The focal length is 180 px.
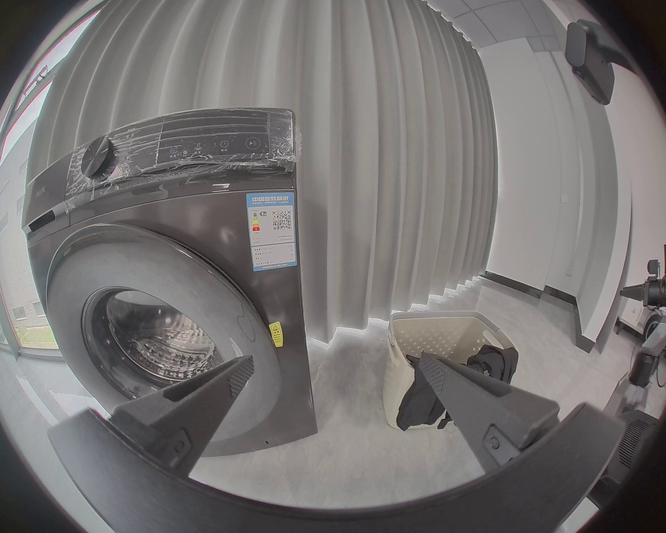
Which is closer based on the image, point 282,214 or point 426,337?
point 282,214

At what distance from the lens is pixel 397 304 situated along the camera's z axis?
3.769 feet

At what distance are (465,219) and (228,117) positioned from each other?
1.606 m

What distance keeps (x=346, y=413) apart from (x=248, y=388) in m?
0.479

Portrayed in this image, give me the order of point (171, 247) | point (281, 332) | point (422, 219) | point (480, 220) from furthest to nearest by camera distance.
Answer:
point (480, 220) > point (422, 219) > point (281, 332) > point (171, 247)

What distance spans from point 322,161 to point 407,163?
1.692ft

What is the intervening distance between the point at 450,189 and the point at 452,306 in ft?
2.894

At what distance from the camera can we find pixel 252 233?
0.768ft

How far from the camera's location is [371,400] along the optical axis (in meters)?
0.597

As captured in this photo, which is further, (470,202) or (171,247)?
(470,202)

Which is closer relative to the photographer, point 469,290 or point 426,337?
point 426,337

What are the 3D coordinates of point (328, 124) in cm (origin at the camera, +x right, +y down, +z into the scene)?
(-1.6, -54.7, 58.1)

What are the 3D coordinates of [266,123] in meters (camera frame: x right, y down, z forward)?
(-0.089, -0.195, 0.196)

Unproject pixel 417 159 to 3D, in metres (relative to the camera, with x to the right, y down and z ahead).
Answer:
(0.476, -0.604, 0.864)

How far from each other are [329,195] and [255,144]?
499 millimetres

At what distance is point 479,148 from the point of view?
1.094m

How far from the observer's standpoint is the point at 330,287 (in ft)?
2.681

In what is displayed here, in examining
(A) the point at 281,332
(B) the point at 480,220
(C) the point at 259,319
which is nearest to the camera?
(C) the point at 259,319

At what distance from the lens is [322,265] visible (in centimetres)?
77.4

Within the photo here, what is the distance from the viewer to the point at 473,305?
120.1 centimetres

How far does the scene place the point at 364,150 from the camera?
0.713 metres

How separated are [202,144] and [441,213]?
4.049 feet

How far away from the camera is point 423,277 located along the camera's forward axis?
46.35 inches
